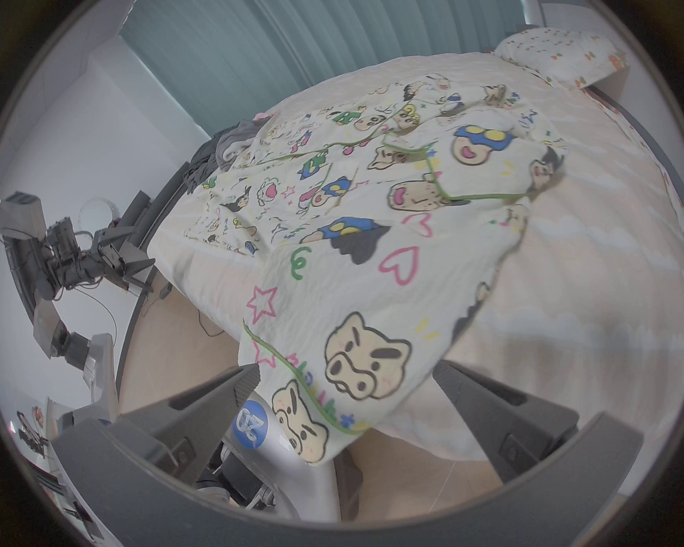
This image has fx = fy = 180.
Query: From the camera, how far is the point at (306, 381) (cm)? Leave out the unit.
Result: 9.9
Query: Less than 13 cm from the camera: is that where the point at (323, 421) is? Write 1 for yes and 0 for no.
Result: 1
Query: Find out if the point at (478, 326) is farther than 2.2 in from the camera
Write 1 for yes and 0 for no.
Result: 1
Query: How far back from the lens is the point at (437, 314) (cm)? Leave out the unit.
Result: 9.0
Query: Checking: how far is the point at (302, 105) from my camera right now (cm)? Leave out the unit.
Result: 55.8
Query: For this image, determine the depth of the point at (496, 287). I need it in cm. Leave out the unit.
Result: 8.5
